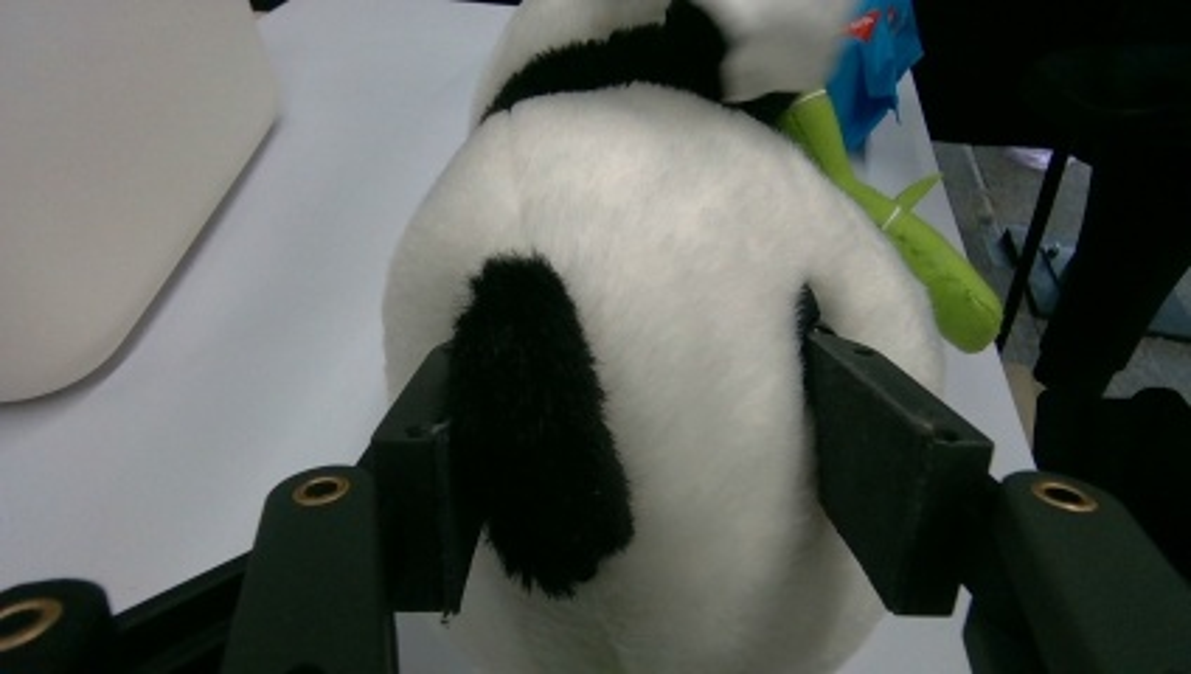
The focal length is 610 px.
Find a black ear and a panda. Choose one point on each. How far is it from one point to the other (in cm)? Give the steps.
Black ear: at (540, 470), depth ≈ 7.6 cm
Panda: at (630, 228), depth ≈ 8.1 cm
Offset in the image plane ≈ 3.3 cm
Depth offset = 8.1 − 7.6 = 0.5 cm
Distance = √(offset in the image plane² + depth offset²) = √(3.3² + 0.5²) = 3.3 cm
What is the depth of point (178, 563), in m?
0.185
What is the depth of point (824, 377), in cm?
8.6
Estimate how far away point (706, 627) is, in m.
0.085
